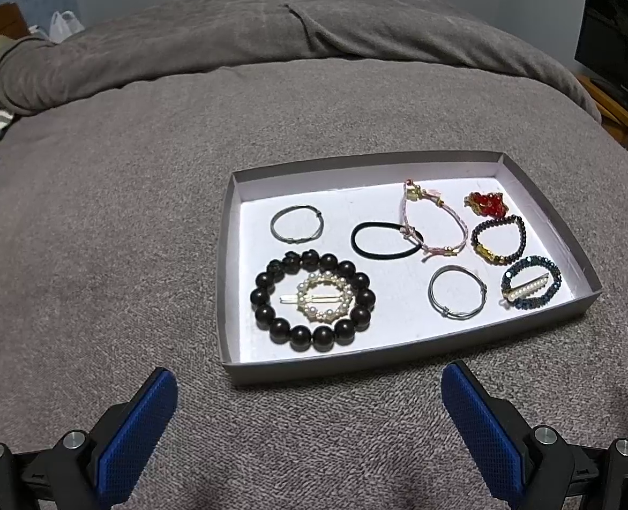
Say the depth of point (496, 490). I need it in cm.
5.6

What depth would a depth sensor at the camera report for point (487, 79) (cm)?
57.8

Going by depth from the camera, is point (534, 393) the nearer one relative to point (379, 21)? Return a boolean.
true

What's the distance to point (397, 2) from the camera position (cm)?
84.6

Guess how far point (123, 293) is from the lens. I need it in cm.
25.3

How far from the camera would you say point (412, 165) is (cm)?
31.4

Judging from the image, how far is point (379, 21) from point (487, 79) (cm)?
27.1

